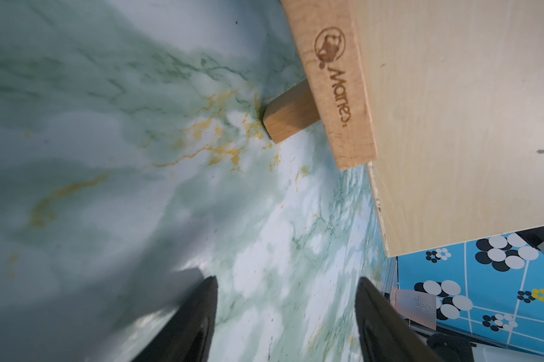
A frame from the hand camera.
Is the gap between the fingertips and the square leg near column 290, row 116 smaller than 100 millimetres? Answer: Yes
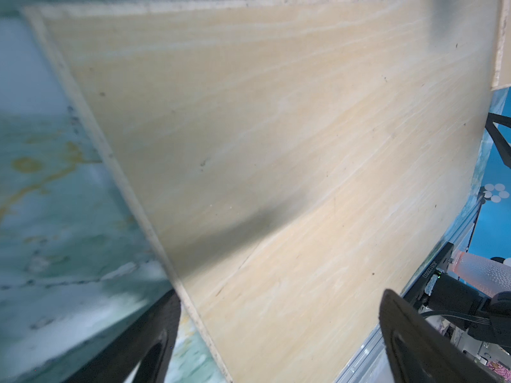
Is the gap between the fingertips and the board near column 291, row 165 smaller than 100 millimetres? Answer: Yes
